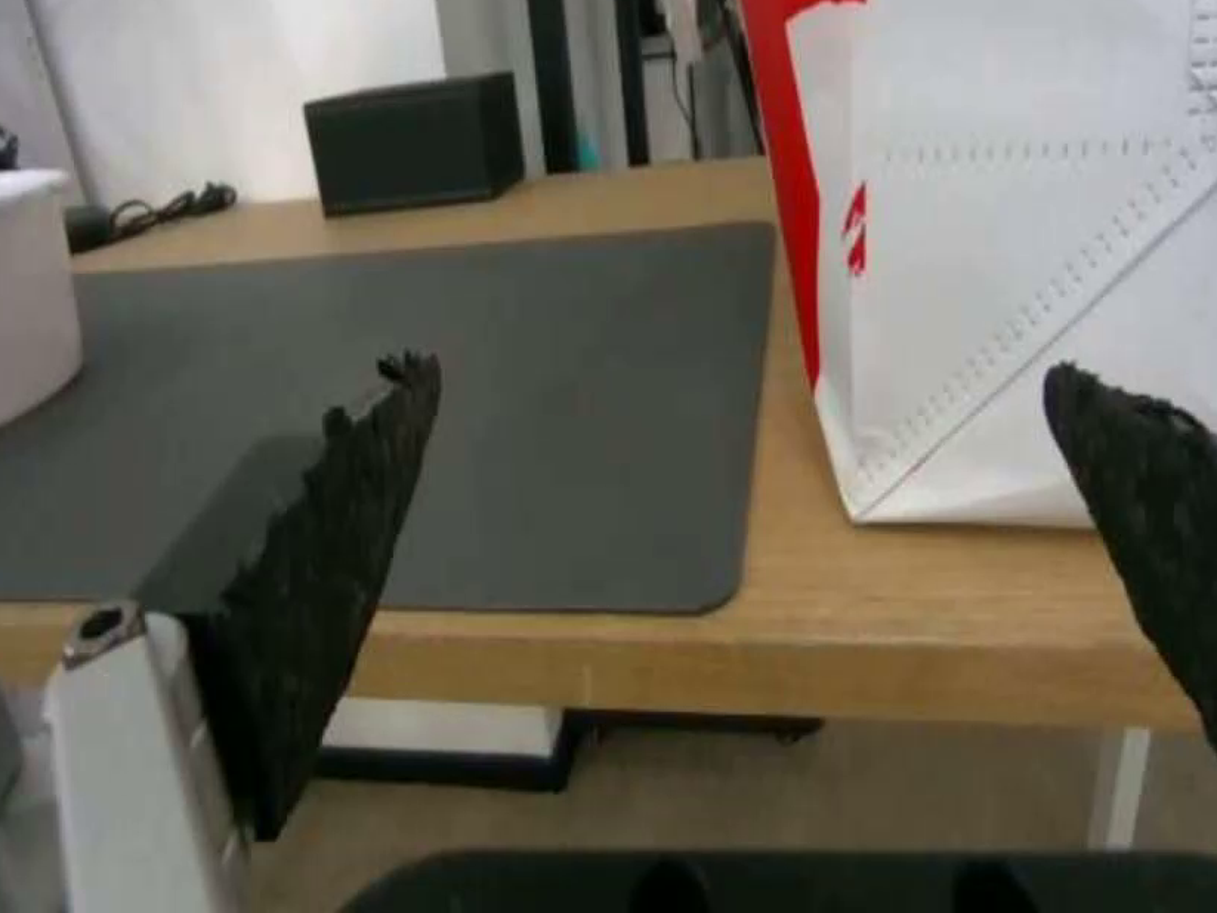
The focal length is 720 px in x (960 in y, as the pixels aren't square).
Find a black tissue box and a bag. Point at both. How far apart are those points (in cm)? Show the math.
Black tissue box: at (438, 141), depth ≈ 77.8 cm
Bag: at (1074, 82), depth ≈ 20.2 cm
Offset across the image ≈ 39.5 cm
Depth offset = 77.8 − 20.2 = 57.6 cm
Distance = √(offset across the image² + depth offset²) = √(39.5² + 57.6²) = 69.8 cm
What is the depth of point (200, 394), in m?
0.46
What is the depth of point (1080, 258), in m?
0.21
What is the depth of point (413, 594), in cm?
26.3
